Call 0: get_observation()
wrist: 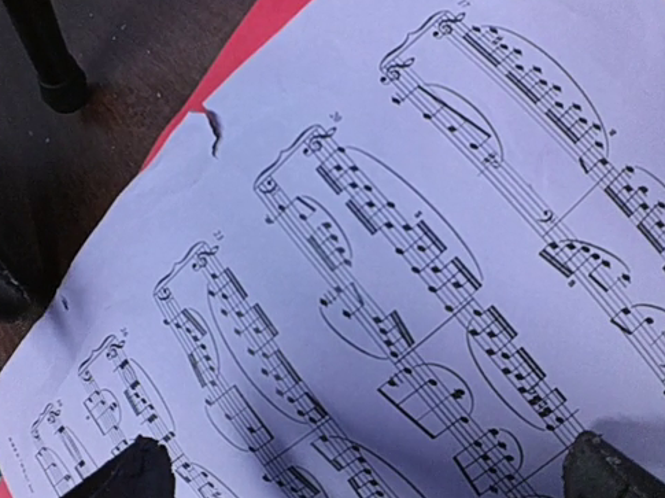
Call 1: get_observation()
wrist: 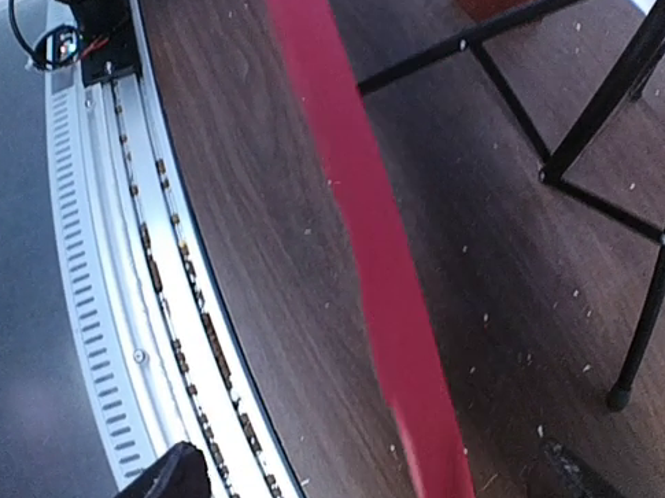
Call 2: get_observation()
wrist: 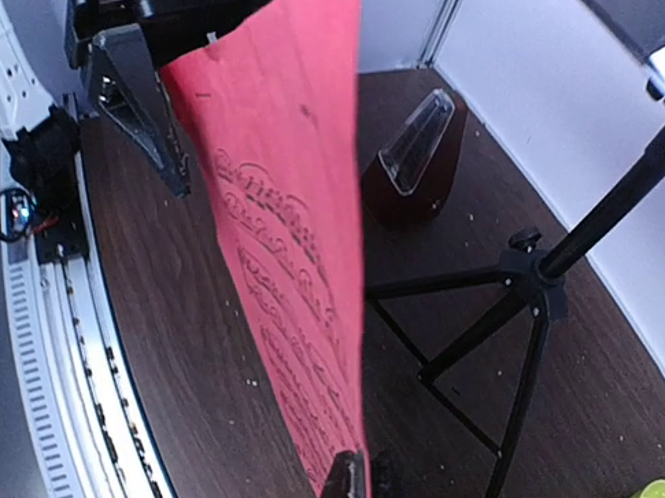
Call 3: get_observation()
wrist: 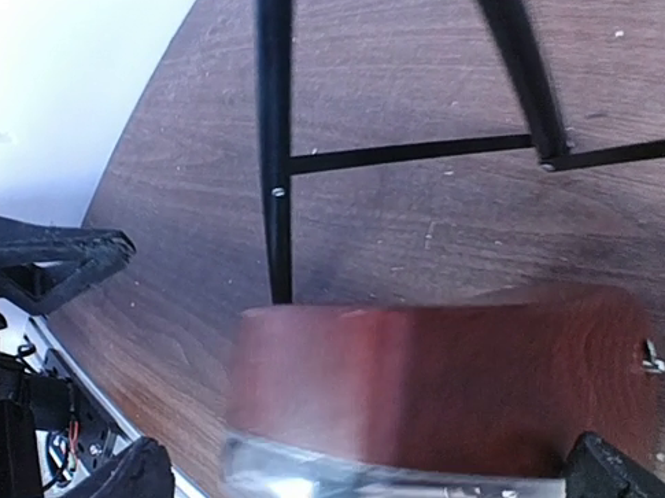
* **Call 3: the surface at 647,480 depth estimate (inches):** 2.5
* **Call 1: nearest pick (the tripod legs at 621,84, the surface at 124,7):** tripod legs at 621,84
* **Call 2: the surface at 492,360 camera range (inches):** 22.6
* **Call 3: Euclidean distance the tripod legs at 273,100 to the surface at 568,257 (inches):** 7.2
